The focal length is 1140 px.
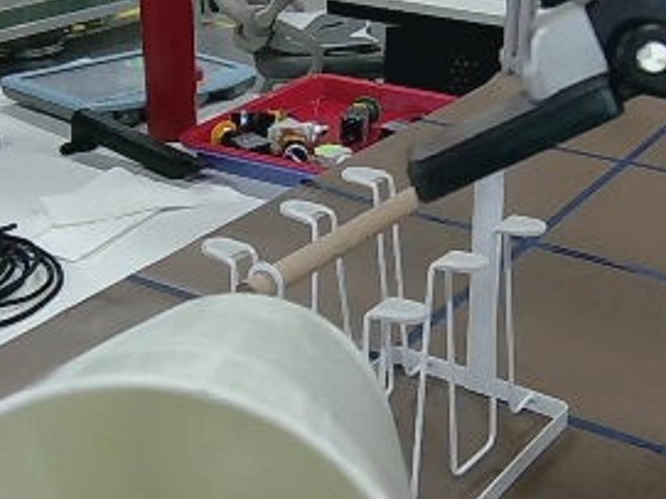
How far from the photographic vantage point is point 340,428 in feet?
0.532

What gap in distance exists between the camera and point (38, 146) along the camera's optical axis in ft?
4.609

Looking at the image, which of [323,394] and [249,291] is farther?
[249,291]

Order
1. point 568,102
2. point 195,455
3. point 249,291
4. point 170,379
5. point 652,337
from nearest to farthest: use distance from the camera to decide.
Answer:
point 170,379, point 568,102, point 195,455, point 249,291, point 652,337

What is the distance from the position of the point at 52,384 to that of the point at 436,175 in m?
0.079

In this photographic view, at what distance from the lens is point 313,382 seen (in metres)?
0.175

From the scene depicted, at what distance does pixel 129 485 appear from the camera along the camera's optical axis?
21.4 cm

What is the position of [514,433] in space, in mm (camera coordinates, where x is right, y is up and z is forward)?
(114, -115, 713)

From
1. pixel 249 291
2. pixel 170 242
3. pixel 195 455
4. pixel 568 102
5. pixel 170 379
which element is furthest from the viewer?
pixel 170 242

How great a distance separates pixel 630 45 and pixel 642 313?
2.308ft

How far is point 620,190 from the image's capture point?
1088 mm

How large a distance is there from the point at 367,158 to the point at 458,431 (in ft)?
1.600

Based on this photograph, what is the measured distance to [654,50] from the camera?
0.189 m

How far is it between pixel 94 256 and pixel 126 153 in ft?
0.837

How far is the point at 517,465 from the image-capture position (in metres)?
0.676

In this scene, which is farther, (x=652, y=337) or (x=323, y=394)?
(x=652, y=337)

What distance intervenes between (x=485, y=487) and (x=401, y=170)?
50.0 cm

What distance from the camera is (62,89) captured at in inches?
59.73

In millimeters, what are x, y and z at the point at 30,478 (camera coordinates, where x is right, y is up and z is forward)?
(-51, -39, 195)

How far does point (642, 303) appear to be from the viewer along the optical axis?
87.7 cm

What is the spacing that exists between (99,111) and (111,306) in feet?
2.016

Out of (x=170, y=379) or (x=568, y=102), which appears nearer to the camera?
(x=170, y=379)

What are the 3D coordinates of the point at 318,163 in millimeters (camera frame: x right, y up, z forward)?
(-17, 97, 1286)
